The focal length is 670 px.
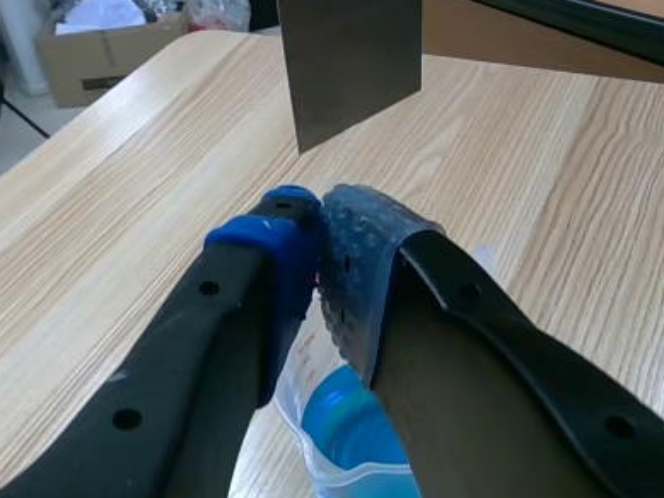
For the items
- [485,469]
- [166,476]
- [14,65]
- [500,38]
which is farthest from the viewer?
[14,65]

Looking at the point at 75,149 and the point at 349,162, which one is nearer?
the point at 349,162

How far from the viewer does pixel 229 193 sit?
47.8cm

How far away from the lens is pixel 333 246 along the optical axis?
0.120 metres

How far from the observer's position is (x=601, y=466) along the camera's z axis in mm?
64

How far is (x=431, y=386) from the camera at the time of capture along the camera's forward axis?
0.318ft

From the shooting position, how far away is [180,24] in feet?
6.782

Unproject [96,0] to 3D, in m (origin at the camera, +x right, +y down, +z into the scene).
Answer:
(-0.747, -0.792, 2.035)

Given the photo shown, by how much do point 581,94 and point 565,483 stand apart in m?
0.509

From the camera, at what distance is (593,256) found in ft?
1.329

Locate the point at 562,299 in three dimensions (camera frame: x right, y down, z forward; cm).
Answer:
(12.5, 2.7, 38.4)

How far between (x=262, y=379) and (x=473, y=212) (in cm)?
35.4

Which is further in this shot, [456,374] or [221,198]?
[221,198]

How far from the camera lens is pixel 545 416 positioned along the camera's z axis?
0.234ft

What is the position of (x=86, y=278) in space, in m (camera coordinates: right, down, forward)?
(-0.161, 0.020, 0.425)

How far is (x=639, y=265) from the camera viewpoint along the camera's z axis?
39.8 cm

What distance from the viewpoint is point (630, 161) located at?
46.6 cm

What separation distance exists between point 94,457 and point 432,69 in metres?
0.557

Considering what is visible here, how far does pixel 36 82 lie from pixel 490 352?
2432 millimetres

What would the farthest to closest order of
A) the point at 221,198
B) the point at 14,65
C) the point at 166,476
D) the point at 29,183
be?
the point at 14,65, the point at 29,183, the point at 221,198, the point at 166,476

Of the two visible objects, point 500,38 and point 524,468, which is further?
point 500,38

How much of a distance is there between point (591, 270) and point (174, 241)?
0.842 ft
